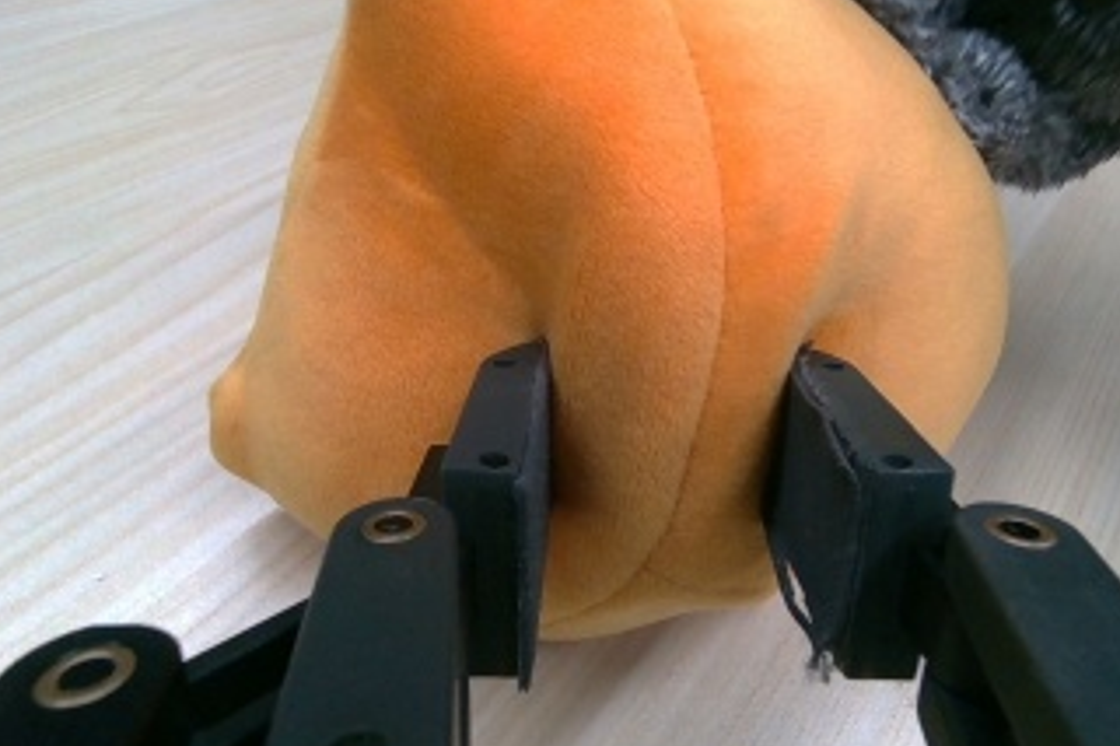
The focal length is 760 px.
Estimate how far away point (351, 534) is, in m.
0.07
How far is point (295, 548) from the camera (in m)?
0.15
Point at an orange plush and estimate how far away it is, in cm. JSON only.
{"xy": [638, 166], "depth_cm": 8.6}
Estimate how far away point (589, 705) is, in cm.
14.2
